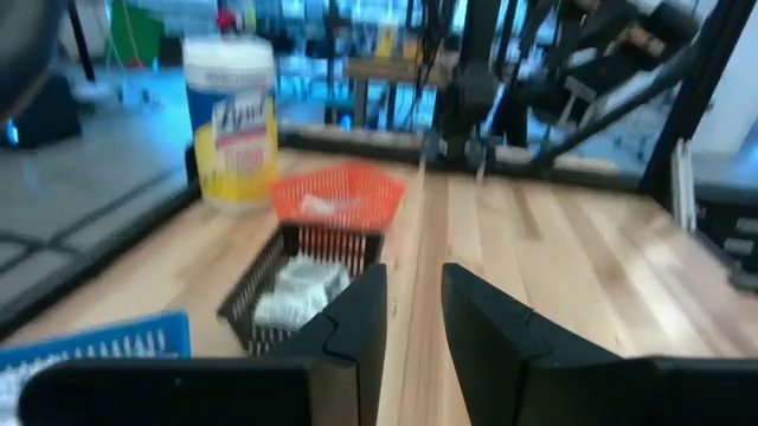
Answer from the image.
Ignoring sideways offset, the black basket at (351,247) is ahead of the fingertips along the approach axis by 29 centimetres.
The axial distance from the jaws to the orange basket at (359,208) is 35 centimetres.
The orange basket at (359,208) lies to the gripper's left.
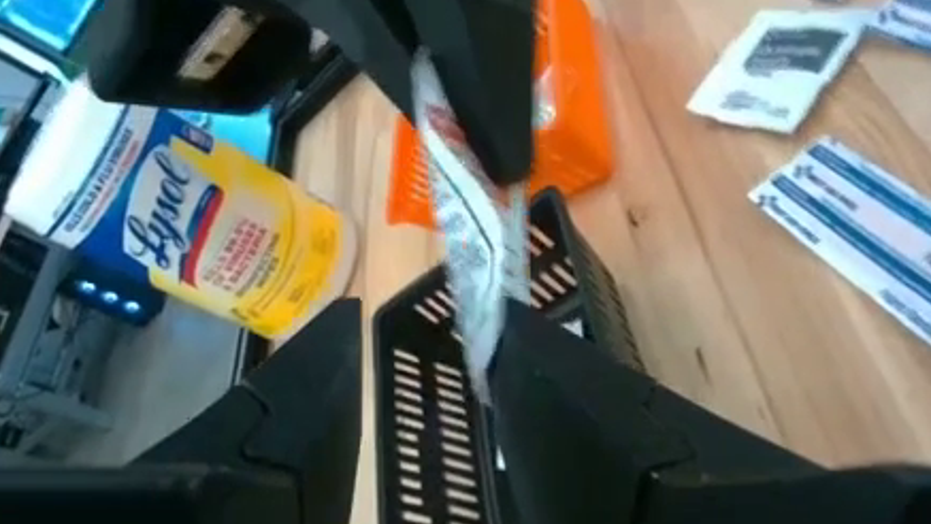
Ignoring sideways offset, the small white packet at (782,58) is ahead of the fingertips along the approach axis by 19 centimetres.
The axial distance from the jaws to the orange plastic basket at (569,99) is 22 centimetres.
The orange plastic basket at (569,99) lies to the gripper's right.
